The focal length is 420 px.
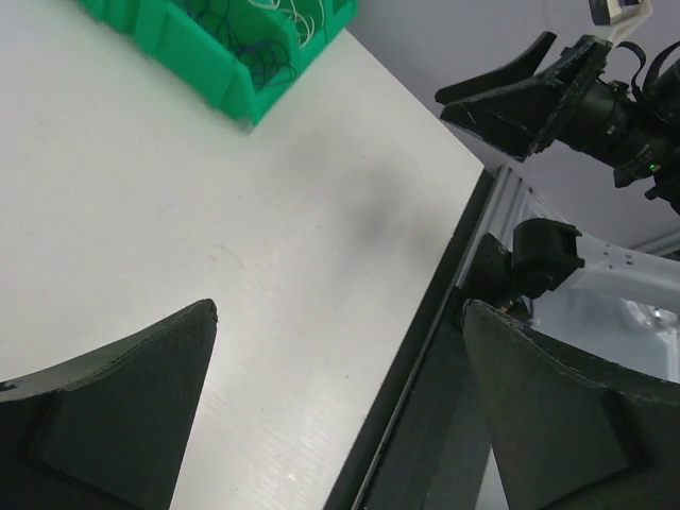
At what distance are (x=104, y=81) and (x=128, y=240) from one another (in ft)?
0.625

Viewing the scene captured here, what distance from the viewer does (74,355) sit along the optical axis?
33.6 cm

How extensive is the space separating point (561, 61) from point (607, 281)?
30.6 centimetres

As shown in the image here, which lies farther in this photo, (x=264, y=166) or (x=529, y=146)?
(x=264, y=166)

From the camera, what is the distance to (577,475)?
0.077 meters

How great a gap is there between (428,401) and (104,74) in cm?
51.8

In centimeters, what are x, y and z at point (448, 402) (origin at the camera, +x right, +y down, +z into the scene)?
(13.0, 17.1, 50.7)

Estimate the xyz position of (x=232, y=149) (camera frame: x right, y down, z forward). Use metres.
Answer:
(-0.132, -0.134, 0.497)

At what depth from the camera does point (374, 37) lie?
764 mm

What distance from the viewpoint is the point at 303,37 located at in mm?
619

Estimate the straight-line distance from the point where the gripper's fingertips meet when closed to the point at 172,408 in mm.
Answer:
62

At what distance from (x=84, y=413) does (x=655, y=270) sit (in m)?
0.618

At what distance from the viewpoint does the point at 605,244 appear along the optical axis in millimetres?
526

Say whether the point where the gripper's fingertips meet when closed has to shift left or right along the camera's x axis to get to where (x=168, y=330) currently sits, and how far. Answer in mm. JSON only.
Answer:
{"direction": "left", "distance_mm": 45}

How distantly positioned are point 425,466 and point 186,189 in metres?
0.398

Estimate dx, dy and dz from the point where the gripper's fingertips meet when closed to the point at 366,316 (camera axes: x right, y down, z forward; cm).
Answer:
(3.0, 4.8, 35.1)

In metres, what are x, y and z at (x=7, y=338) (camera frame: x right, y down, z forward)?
(-0.259, 0.059, 0.318)

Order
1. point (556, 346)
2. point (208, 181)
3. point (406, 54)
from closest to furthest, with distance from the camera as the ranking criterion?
point (556, 346) < point (208, 181) < point (406, 54)

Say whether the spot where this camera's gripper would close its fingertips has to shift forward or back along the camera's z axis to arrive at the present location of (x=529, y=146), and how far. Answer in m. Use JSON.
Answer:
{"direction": "forward", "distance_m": 0.204}

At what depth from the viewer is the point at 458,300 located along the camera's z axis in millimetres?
585

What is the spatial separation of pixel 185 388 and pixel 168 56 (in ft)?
1.556

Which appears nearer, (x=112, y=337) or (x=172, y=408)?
(x=172, y=408)

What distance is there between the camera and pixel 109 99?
1.446 feet

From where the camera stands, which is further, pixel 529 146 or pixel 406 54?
pixel 406 54

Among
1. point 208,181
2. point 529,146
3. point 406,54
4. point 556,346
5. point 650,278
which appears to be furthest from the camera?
point 406,54

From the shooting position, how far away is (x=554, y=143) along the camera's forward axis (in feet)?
2.478

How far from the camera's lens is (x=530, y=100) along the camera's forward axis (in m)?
0.333
